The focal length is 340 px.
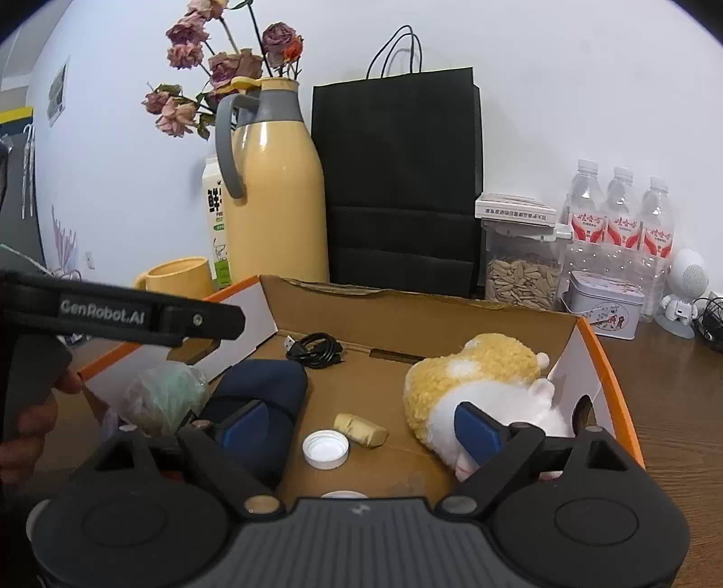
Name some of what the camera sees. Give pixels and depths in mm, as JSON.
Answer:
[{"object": "white bottle cap", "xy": [326, 448], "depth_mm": 208}, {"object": "cardboard box", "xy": [601, 360], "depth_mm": 177}]

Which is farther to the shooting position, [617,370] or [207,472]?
[617,370]

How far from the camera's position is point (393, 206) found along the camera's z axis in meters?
0.44

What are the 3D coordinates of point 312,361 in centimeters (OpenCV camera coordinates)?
(-4.6, 3.2, 30.9)

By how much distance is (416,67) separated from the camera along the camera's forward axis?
428 millimetres

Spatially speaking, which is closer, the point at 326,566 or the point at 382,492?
the point at 326,566

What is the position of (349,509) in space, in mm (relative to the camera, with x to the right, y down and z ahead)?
(-2, 33, 55)

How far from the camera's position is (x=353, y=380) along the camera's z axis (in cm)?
29.6

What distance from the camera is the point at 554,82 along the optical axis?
35.0cm

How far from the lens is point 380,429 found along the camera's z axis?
222 mm

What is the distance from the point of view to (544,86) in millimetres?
360

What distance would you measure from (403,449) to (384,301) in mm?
139

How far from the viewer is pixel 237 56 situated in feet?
1.10

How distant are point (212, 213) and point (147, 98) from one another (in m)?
0.31

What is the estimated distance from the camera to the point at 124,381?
20.3cm

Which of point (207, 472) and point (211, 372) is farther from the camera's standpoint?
point (211, 372)

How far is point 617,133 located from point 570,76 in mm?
113

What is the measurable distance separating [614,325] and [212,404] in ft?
1.49
